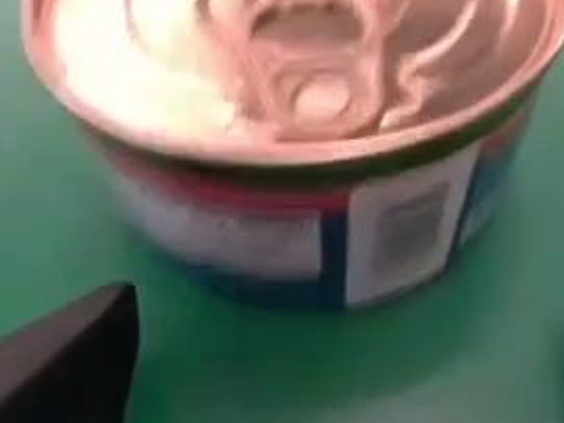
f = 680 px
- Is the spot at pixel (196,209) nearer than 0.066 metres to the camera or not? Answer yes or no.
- no
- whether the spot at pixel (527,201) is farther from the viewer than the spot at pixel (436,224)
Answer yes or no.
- yes
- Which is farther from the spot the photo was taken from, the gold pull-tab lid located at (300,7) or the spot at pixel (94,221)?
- the spot at pixel (94,221)
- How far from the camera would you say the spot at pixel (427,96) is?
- 0.089 metres
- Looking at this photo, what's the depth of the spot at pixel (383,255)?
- 0.104 metres
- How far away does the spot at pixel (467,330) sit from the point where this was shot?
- 0.113 metres
